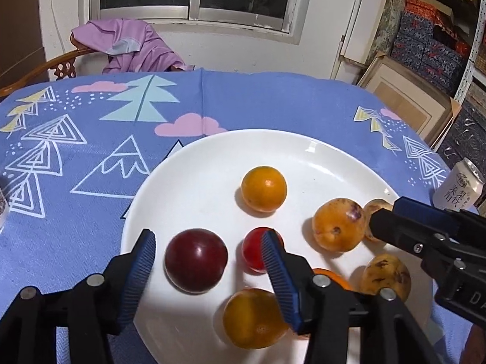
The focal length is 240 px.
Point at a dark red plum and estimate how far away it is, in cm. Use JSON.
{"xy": [195, 261], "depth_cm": 12.5}
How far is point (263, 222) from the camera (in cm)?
19.2
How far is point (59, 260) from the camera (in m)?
0.151
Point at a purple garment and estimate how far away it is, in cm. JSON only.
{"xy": [130, 48], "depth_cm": 76.5}
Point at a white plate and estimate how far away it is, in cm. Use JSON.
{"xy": [212, 172], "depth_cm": 21.3}
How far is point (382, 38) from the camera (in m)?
1.020
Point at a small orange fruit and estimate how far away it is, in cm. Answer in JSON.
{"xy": [263, 188], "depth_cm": 17.7}
